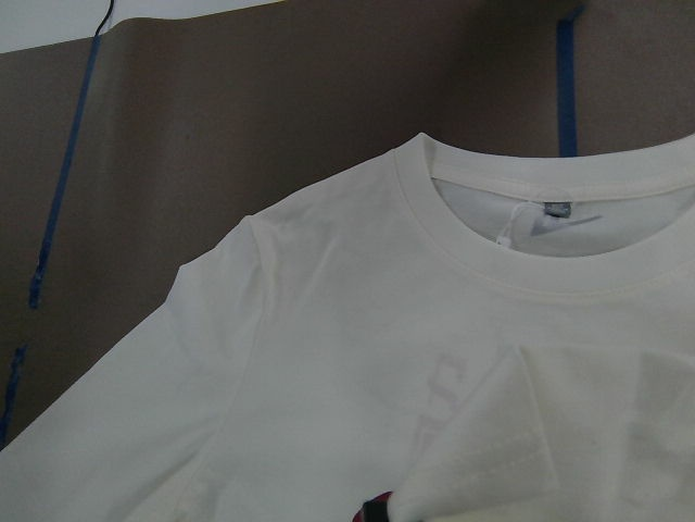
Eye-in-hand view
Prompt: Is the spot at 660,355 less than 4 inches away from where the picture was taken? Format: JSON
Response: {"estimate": false}

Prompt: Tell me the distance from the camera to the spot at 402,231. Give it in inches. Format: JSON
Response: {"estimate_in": 13}

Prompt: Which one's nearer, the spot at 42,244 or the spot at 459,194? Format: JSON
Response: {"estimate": "spot at 459,194"}

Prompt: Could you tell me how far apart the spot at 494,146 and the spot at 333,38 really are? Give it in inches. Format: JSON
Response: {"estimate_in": 6}

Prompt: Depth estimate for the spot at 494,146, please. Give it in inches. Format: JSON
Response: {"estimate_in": 13}

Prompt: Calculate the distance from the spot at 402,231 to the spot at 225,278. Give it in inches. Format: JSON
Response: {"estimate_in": 5}

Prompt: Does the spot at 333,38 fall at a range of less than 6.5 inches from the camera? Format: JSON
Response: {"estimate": false}

